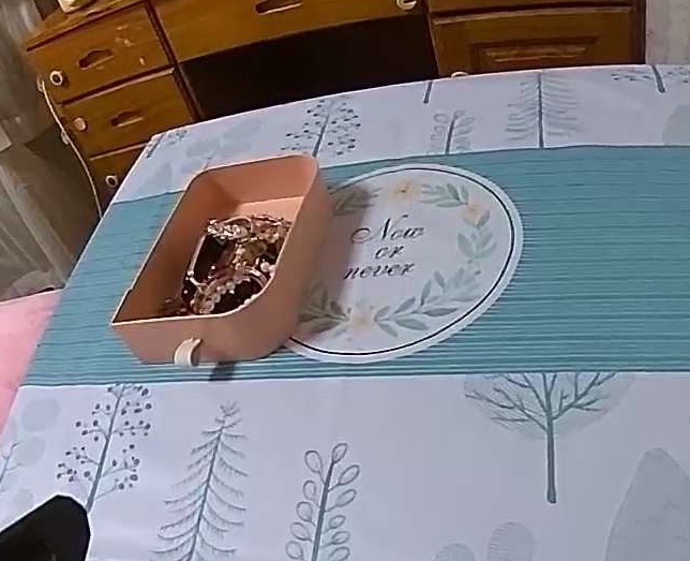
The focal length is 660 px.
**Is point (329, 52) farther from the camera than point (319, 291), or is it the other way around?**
Point (329, 52)

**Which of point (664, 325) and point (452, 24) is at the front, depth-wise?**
Point (664, 325)

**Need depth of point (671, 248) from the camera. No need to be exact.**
42 centimeters

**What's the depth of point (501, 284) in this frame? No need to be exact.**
44 centimeters

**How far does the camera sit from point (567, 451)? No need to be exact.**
34 centimeters

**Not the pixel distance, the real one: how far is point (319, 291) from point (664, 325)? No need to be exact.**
25 centimeters

